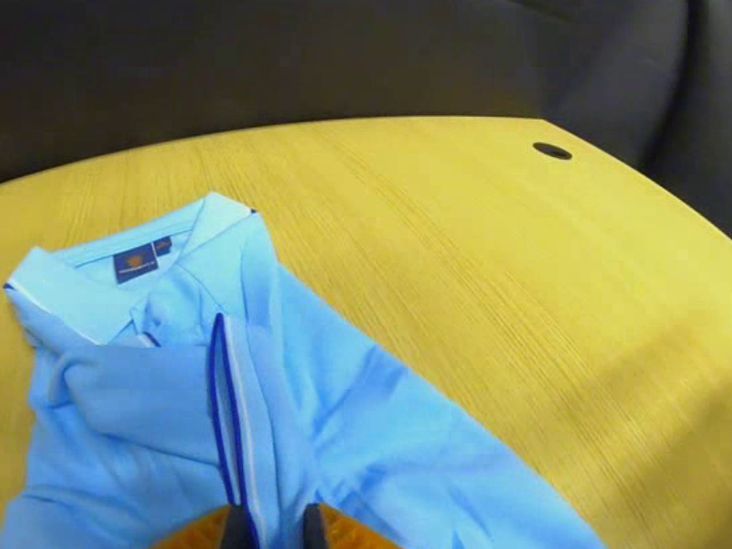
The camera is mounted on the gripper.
Which has more distance from the camera: the spot at column 559, row 63 or the spot at column 364, row 415?
=> the spot at column 559, row 63
What's the distance from my viewpoint to the spot at column 246, row 133, in inches? No need to be exact.
=> ~17 inches
how far away is the spot at column 22, row 161 from the camera in this shot
Give it in inches. No need to be exact.
=> ~13 inches
What's the range from the camera to the spot at column 168, row 529, in inches? No need to be exact.
=> ~4 inches
dist the spot at column 364, row 415 to the spot at column 22, row 161, in inches? No need to be exact.
=> ~18 inches
In terms of depth, which comes first from the camera: the spot at column 535, row 144 or the spot at column 266, row 22?
=> the spot at column 266, row 22
Could you work out the distance between the spot at column 168, row 529 and the spot at column 266, row 22, in inches? No need to be exact.
=> ~17 inches
